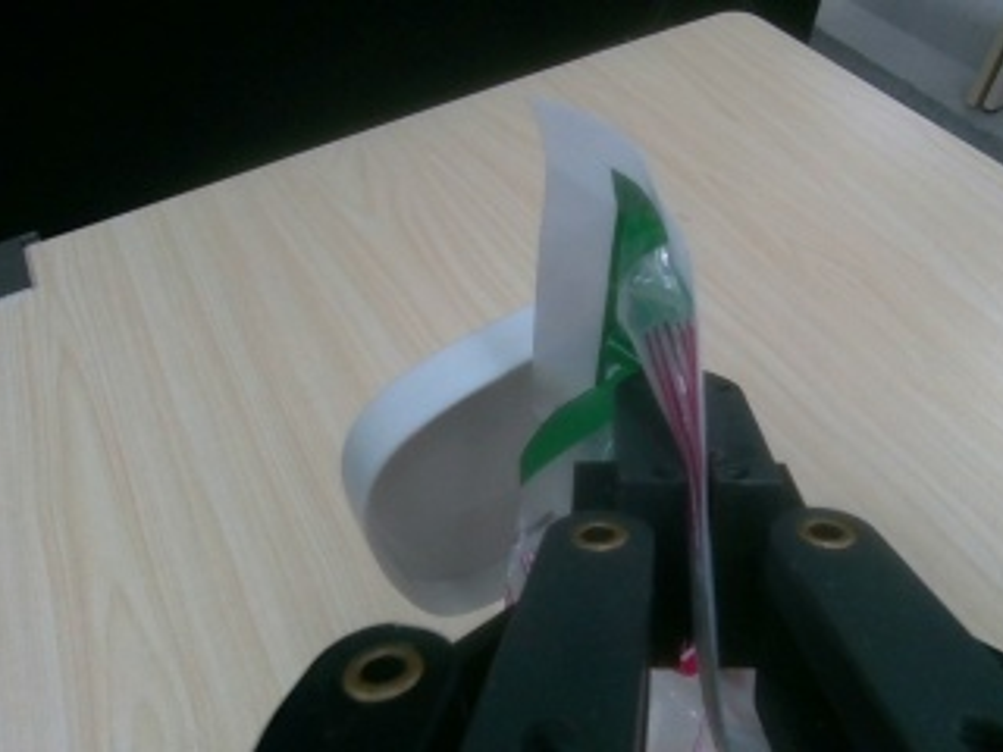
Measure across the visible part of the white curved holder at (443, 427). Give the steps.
Physical size ≈ 2.8 cm
Edges: (343, 460), (515, 460)
Size in pixels = 515 - 343 = 172 px
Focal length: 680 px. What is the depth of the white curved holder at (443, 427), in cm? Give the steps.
Distance from the camera = focal length × physical size / size in pixels = 680 × 2.8 / 172 = 11.1 cm
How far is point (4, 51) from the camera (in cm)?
46.9
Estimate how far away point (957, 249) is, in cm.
38.4
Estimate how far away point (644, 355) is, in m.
0.09
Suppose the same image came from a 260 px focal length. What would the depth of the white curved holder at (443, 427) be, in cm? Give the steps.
Distance from the camera = focal length × physical size / size in pixels = 260 × 2.8 / 172 = 4.2 cm
